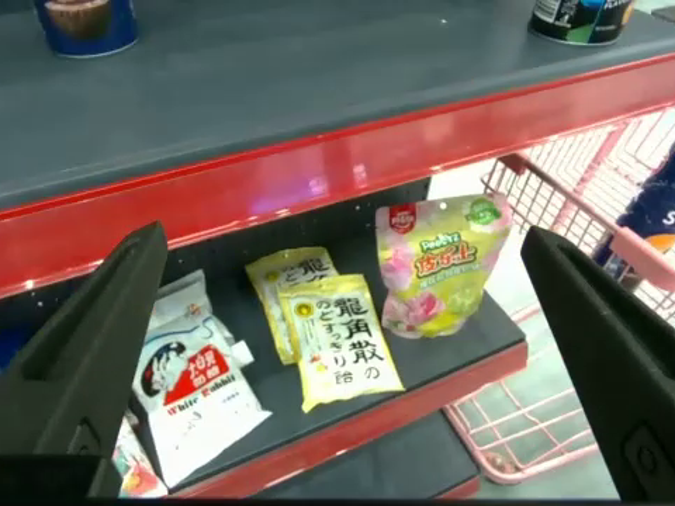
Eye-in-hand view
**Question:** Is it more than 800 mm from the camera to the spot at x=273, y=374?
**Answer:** No

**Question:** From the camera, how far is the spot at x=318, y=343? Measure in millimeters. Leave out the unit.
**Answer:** 611

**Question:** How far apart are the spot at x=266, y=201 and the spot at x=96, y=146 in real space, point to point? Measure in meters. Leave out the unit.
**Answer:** 0.095

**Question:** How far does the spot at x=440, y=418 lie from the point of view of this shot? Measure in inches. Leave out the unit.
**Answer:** 39.2

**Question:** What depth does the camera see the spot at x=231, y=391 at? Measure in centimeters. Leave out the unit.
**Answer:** 55.6

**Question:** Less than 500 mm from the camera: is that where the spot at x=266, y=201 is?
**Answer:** Yes

